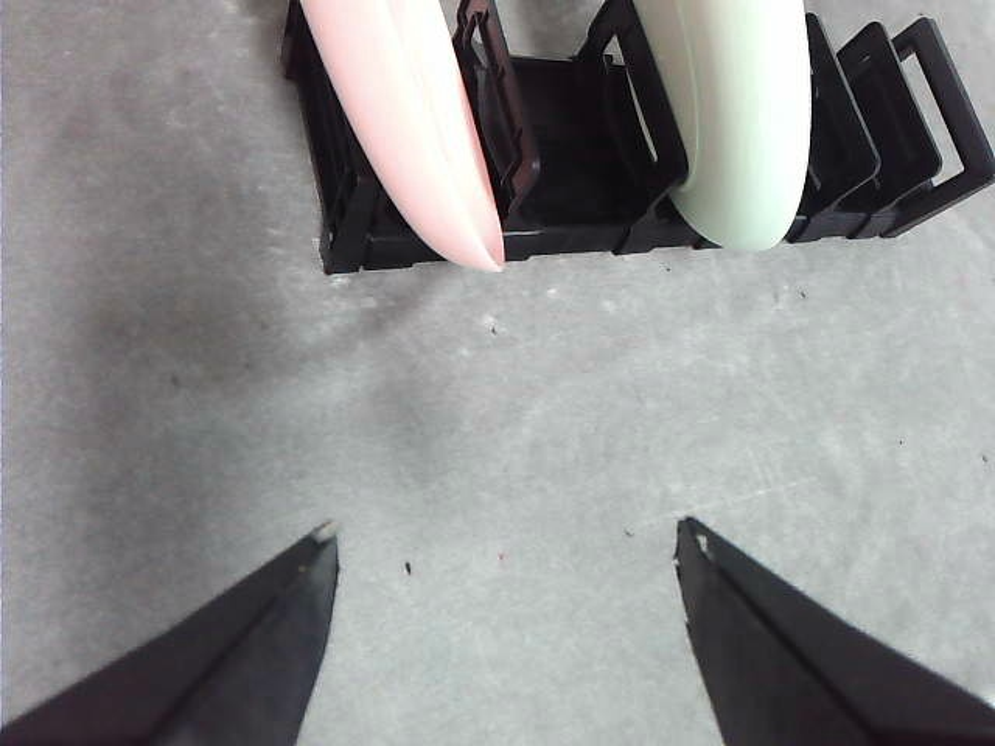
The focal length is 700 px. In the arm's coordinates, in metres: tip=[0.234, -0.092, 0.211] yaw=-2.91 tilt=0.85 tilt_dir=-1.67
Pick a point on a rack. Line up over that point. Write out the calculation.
Rack: pixel (560, 156)
Where the gripper would land: (349, 632)
Gap right in the picture ≈ 0.088 m
Gap up in the picture ≈ 0.247 m
Picture right, in the arm's axes = (cos(yaw), sin(yaw)) = (cos(-2.91), sin(-2.91)) = (-0.973, -0.230)
Picture up, in the arm's axes = (-sin(yaw), cos(yaw)) = (0.230, -0.973)
Move = gap right × picture right + gap up × picture up = 0.088 × (-0.973, -0.230) + 0.247 × (0.230, -0.973) = (-0.029, -0.261) m
Goal = tip + move = (0.234, -0.092) + (-0.029, -0.261) = (0.205, -0.353) m
Distance to move = √((-0.029)² + (-0.261)²) = 0.263 m
Lined up before the move (within 0.02 m)? 0.263 ≥ 0.02, so no
